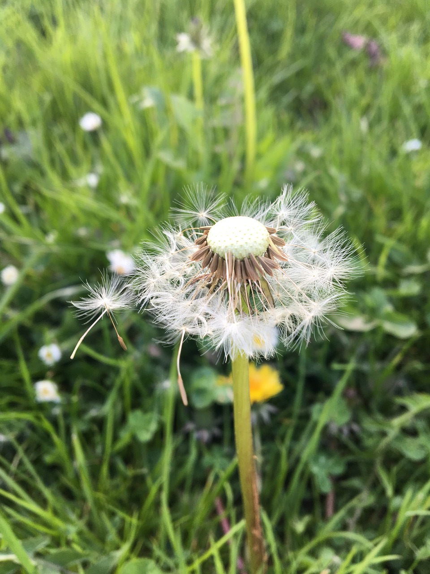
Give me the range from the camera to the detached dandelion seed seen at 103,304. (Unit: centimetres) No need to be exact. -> 13 cm
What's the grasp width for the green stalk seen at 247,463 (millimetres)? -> 3 mm
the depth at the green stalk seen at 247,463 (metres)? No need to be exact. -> 0.13 m
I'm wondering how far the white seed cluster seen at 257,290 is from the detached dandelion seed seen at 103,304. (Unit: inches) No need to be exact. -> 1 in
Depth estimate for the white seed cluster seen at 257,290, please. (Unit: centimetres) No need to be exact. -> 12 cm
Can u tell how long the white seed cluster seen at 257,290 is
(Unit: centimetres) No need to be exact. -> 4 cm
